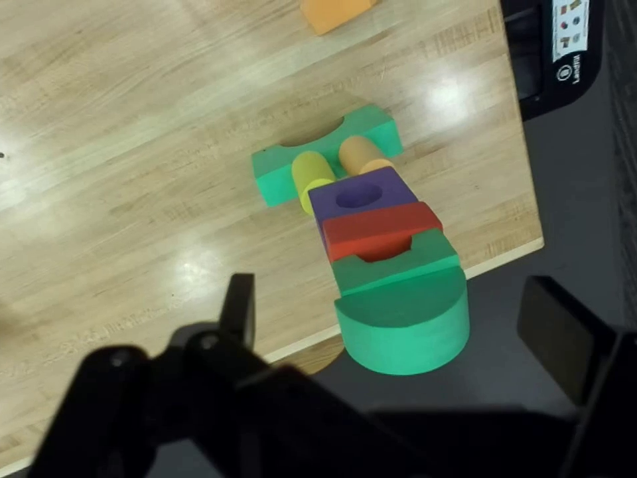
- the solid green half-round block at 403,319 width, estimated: 2.1 inches.
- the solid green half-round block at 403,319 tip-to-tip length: 3.0 inches.
